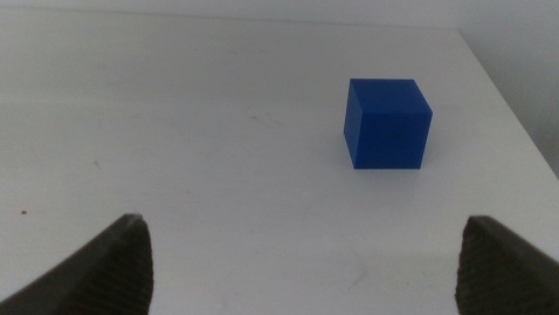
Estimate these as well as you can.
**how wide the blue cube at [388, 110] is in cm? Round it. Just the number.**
7

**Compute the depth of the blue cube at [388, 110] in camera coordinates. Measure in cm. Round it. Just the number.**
38

